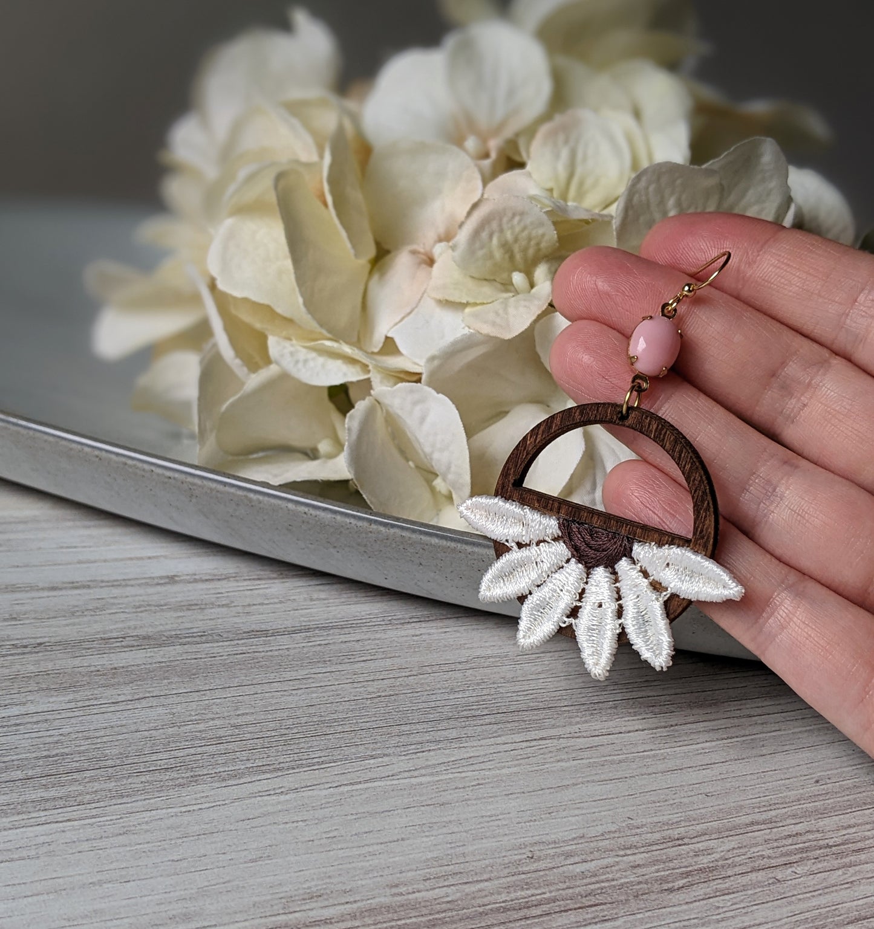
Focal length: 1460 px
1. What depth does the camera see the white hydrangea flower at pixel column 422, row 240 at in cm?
roughly 27.6 centimeters
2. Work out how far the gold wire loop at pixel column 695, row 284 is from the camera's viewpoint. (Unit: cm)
roughly 24.2 centimeters
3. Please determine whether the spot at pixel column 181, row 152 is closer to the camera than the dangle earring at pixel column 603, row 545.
no
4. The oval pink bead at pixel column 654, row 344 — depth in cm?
roughly 23.6 centimeters
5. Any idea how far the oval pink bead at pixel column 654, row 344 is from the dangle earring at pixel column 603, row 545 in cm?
roughly 3.3 centimeters
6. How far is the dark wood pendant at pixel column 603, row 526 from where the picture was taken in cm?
roughly 23.6 centimeters
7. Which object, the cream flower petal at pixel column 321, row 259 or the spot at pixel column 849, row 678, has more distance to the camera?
the cream flower petal at pixel column 321, row 259
